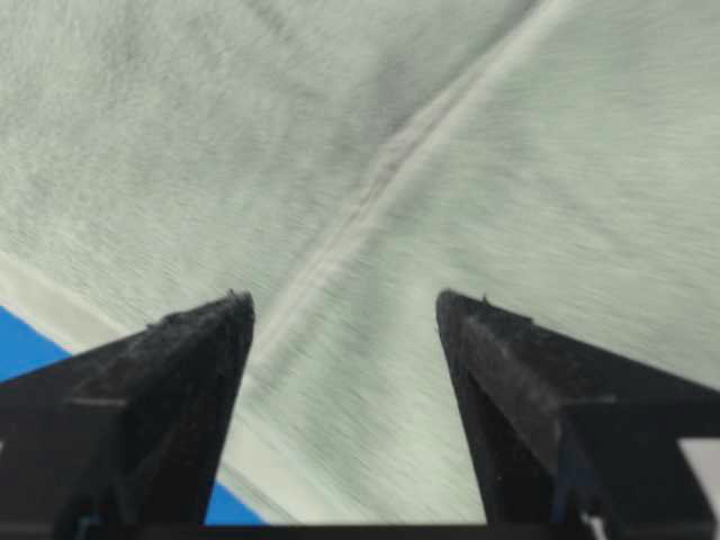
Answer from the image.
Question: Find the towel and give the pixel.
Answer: <539, 169>

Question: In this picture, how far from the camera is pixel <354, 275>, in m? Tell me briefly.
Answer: Its depth is about 0.320 m.

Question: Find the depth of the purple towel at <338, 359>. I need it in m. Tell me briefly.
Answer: I don't see the purple towel anywhere in the frame.

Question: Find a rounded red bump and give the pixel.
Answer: I'd need a view that shows the rounded red bump, and this one doesn't.

